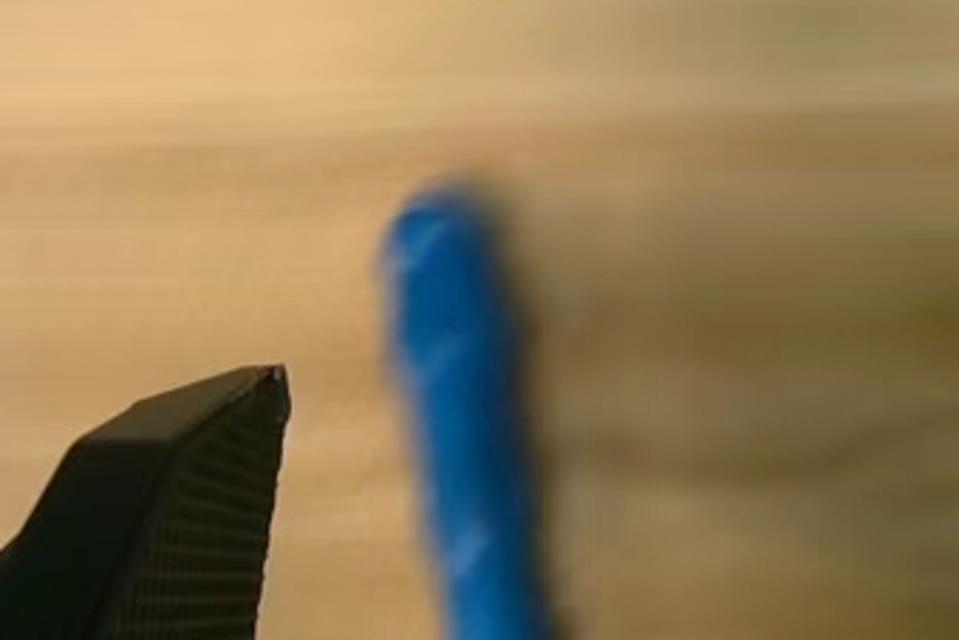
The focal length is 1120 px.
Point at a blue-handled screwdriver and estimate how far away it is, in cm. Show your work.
Pixel: (459, 346)
Opposite edges: (439, 587), (537, 572)
Size in pixels = √((537 - 439)² + (587 - 572)²) = 99 px
True size ≈ 1.6 cm
Distance from the camera = focal length × true size / size in pixels = 1120 × 1.6 / 99 = 18.1 cm
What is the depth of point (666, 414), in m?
0.191
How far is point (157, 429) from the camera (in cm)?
8.0
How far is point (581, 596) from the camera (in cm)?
18.2
